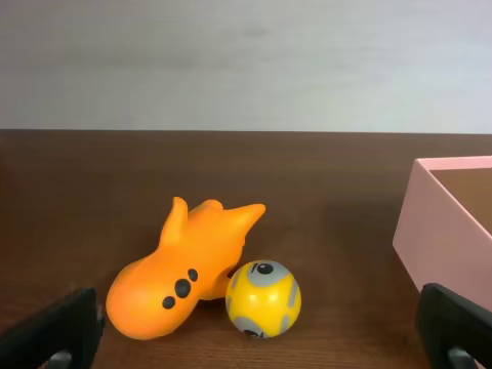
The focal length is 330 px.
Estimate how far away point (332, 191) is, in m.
0.445
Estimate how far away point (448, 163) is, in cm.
29.6
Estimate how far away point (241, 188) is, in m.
0.451
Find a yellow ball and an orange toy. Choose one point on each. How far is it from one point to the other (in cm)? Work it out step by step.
Yellow ball: at (262, 297), depth ≈ 23.4 cm
Orange toy: at (177, 277), depth ≈ 24.9 cm
Difference in the image plane ≈ 6.5 cm
Depth difference = 24.9 − 23.4 = 1.5 cm
Total distance = √(difference in the image plane² + depth difference²) = √(6.5² + 1.5²) = 6.7 cm
